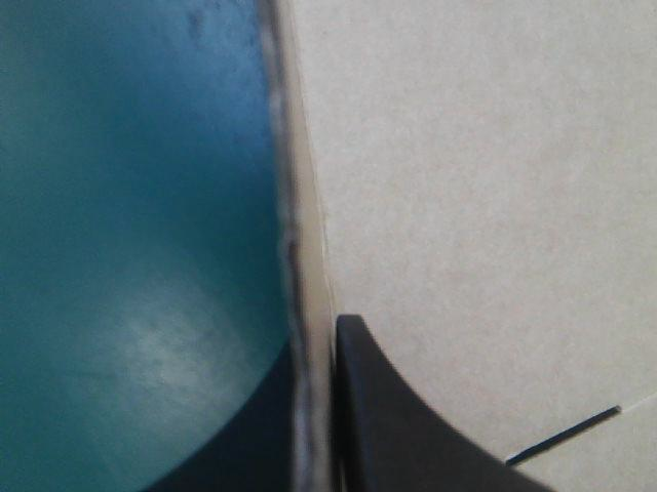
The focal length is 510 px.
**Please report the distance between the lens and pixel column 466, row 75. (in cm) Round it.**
Around 22 cm

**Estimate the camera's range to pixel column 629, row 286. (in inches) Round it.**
Around 9 in

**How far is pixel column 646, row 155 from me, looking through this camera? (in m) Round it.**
Around 0.22 m

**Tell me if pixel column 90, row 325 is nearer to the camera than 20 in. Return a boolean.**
True

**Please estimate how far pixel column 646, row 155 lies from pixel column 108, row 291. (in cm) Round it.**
Around 24 cm

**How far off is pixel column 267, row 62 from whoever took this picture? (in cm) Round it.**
Around 21 cm

